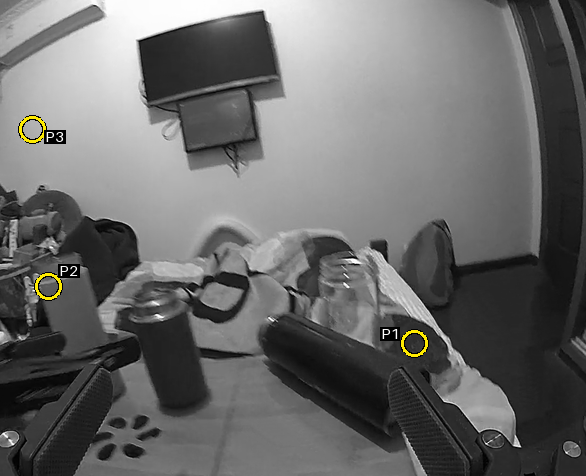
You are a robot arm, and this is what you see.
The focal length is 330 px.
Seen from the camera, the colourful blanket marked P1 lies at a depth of 0.5m.
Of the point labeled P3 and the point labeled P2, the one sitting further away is the point labeled P3.
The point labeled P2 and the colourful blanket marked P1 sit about 0.6m from each other.
